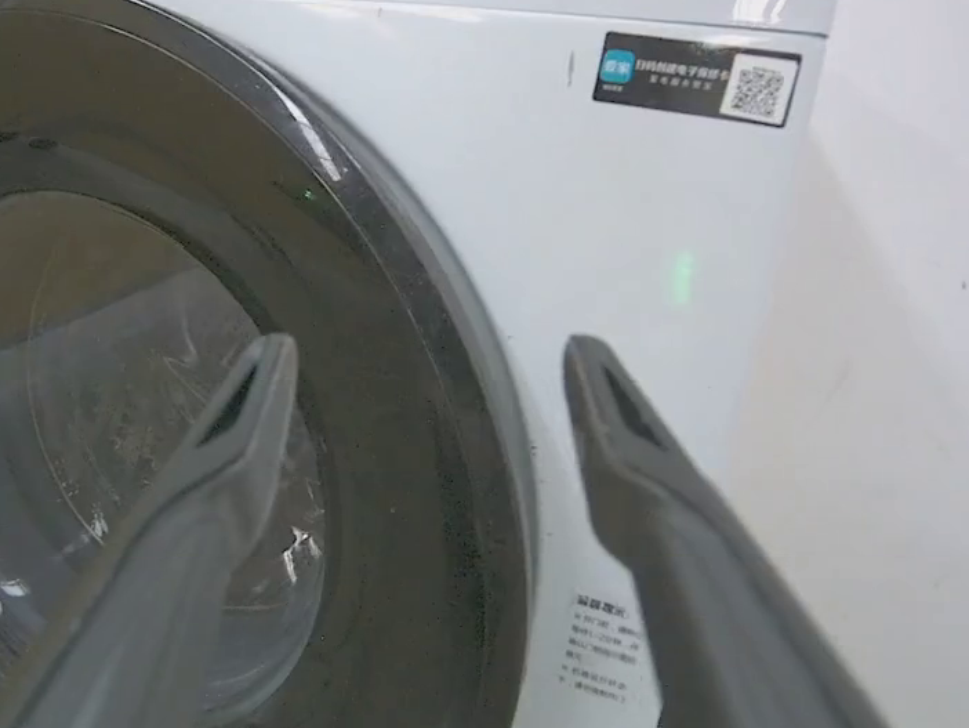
object width the black label (mm): 24
the black label maximum length (mm): 65
the black label or the door in front: black label
